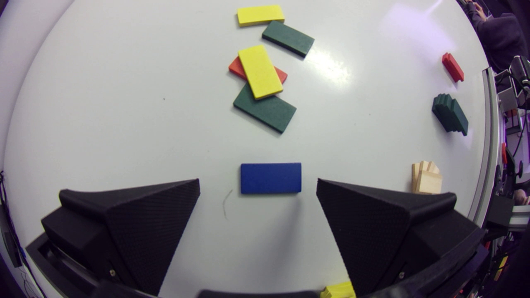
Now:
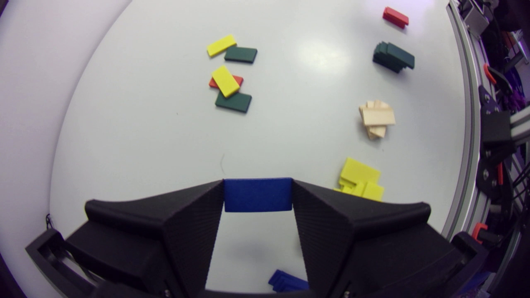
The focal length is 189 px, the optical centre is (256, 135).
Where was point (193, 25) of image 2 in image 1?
out of view
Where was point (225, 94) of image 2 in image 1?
[256, 94]
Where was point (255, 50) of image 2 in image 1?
[311, 40]
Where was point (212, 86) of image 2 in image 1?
[234, 72]
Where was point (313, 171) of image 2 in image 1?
hidden
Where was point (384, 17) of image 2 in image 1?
[443, 63]
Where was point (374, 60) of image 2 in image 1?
[433, 111]
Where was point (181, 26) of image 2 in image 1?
out of view
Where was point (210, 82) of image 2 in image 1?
[233, 65]
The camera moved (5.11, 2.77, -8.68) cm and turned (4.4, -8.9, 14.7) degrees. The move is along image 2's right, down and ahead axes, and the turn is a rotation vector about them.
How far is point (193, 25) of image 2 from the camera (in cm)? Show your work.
Same point in image 1: out of view, so can't triangulate
Estimated depth ~ 27.4 cm
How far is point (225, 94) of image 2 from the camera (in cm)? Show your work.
Same point in image 1: (256, 94)
Lens distortion: small
Corrected for the turn = (256, 94) rotated by (-4.4, 8.9, -14.7) degrees = (277, 106)
Shift in x = 277 - 225 = 52 px
Pixels from centre = 277 - 256 = 21 px
Depth = (focal length * move right - pixels from centre * move ahead) / shift = (189 * 5.11 - 21 * (-8.68)) / 52 = (965.79 - (-182.28)) / 52 = 1148.07 / 52 = 22.1 cm
